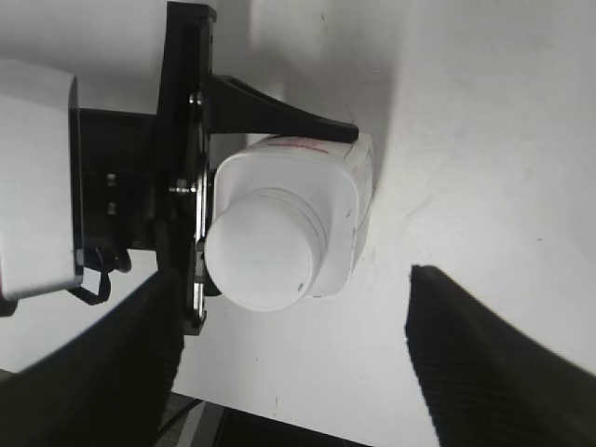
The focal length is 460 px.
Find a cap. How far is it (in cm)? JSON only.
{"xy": [264, 249], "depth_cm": 15.6}
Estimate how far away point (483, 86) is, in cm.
22.9
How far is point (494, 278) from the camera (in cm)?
25.5
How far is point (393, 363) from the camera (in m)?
0.29
